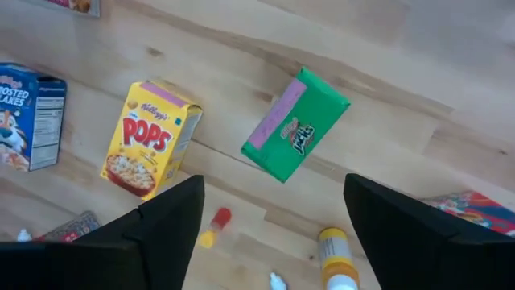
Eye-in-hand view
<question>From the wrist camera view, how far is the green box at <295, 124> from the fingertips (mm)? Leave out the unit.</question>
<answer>76</answer>
